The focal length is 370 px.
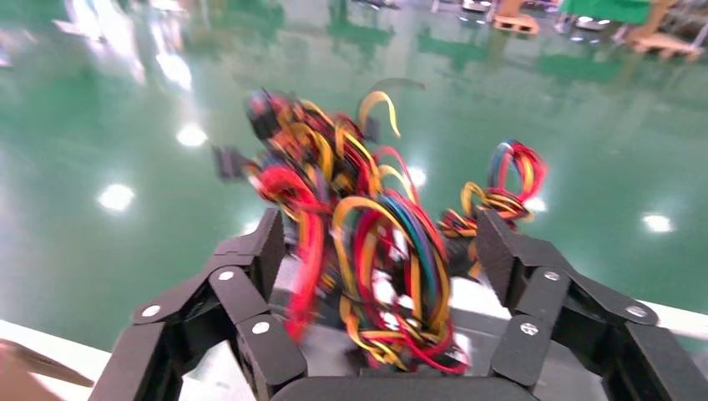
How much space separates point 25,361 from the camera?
0.890 feet
